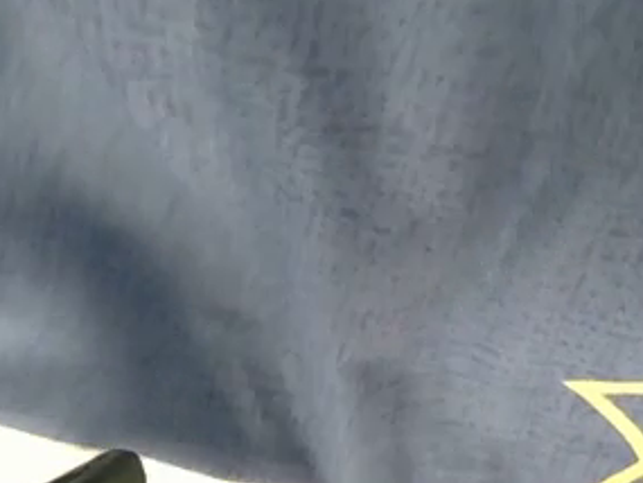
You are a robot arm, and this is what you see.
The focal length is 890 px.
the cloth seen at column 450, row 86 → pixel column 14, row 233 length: 10.8 centimetres.
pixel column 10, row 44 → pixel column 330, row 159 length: 6.5 centimetres.
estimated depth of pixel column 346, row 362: 21.0 centimetres.
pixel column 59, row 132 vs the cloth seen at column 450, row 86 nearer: The cloth seen at column 450, row 86.
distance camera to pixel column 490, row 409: 20.8 centimetres.
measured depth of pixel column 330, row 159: 17.9 centimetres.
